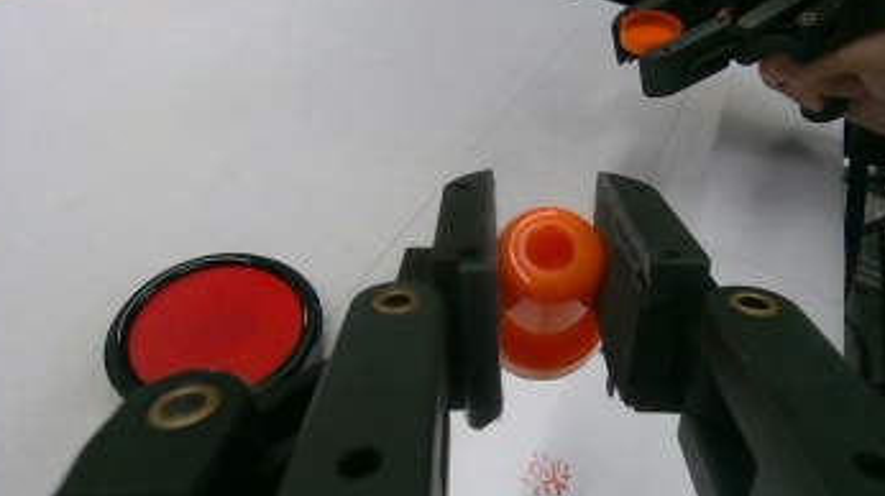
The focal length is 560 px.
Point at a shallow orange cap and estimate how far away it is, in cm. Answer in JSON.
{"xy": [650, 26], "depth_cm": 25.8}
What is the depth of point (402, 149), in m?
0.288
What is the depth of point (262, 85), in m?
0.305
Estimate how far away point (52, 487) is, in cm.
16.2
